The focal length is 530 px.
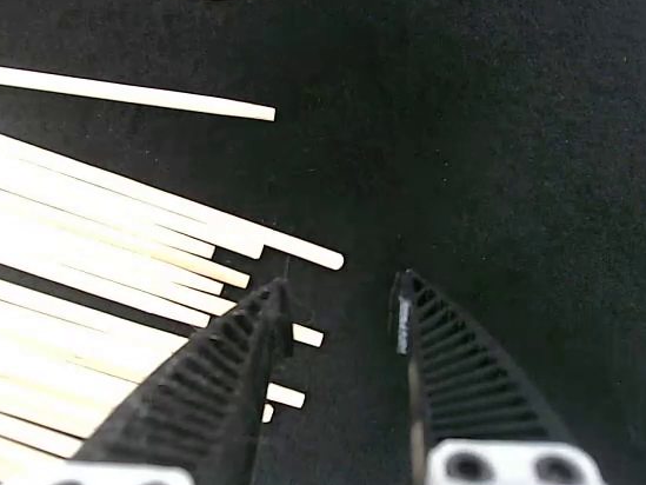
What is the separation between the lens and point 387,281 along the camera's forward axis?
0.605ft

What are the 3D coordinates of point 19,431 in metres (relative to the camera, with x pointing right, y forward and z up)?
(-0.094, 0.169, -0.058)

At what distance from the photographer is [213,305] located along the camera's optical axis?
0.578 ft

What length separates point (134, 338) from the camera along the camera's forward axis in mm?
174

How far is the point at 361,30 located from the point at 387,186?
6.0cm

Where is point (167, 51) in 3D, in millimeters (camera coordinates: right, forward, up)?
(-55, 189, 68)

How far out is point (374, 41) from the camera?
0.644 feet

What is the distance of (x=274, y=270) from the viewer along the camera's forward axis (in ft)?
0.596

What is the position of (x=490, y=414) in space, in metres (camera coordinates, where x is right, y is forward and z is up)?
(0.027, 0.089, -0.028)

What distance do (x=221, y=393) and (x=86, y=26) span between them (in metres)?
0.153

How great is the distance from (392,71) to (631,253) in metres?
0.109

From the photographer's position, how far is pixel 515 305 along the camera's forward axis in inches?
7.37

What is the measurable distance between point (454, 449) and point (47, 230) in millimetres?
150

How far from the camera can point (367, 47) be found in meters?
0.196

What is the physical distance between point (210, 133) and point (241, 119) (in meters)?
0.012

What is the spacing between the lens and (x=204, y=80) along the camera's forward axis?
0.189 m

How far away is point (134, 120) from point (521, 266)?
14.5cm

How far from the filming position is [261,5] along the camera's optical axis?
0.195 m
